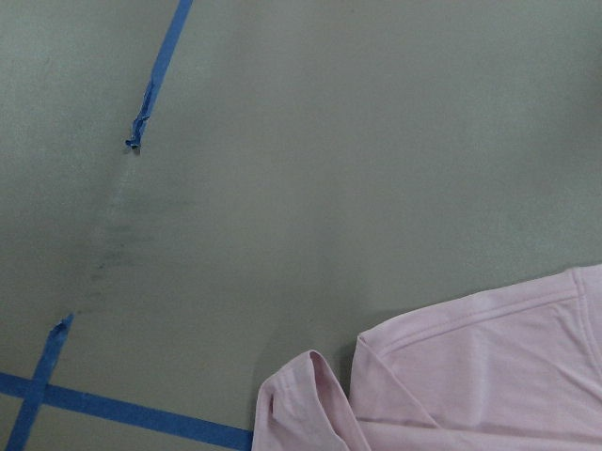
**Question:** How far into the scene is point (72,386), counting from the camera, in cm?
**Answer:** Point (72,386) sits about 23 cm away.

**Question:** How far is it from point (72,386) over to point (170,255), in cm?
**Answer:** I get 9 cm.

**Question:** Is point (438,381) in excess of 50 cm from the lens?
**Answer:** no

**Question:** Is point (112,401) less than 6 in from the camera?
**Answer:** no

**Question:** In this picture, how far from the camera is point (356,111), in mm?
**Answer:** It's about 286 mm away.

